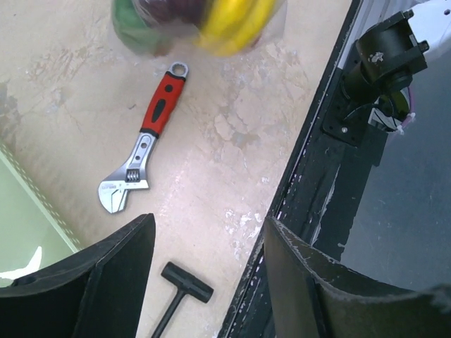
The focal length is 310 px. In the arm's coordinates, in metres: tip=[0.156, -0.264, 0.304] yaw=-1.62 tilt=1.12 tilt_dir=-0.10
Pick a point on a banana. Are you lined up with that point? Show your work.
Banana: at (256, 20)
Where the gripper would land, going straight down: (191, 244)
Error right in the image ≈ 0.050 m
Error up in the image ≈ 0.208 m
Image right, in the arm's axes = (cos(yaw), sin(yaw)) = (cos(-1.62), sin(-1.62)) = (-0.049, -0.999)
Image up, in the arm's axes = (-sin(yaw), cos(yaw)) = (0.999, -0.049)
Move = error right · image right + error up · image up = 0.050 · (-0.049, -0.999) + 0.208 · (0.999, -0.049) = (0.205, -0.060) m
New position = tip + move = (0.156, -0.264) + (0.205, -0.060) = (0.361, -0.324) m
Distance to move = √(0.205² + (-0.060)²) = 0.214 m
Lined up (within 0.02 m)? 0.214 ≥ 0.02, so no
